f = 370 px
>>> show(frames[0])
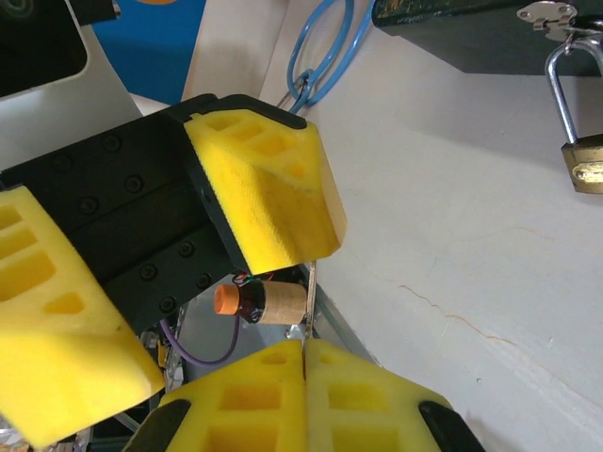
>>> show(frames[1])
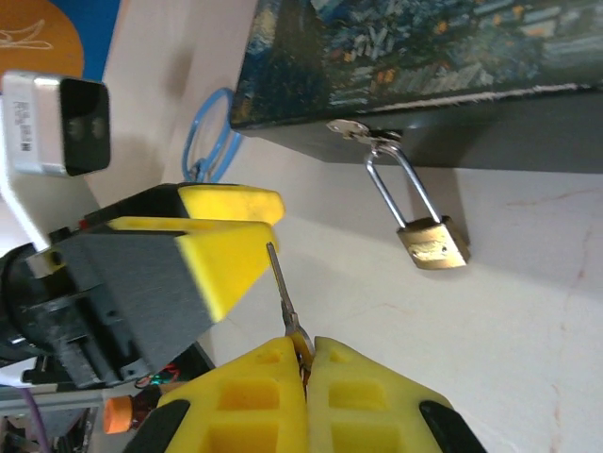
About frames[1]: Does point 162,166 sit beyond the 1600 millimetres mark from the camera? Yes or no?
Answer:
No
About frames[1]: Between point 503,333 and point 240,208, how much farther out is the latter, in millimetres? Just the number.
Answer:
50
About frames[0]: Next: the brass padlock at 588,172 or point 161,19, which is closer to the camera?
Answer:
brass padlock at 588,172
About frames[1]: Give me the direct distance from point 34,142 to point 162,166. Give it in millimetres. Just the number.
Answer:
605
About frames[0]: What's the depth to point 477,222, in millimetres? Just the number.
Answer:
239
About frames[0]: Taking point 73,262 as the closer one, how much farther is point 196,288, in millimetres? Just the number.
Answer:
72
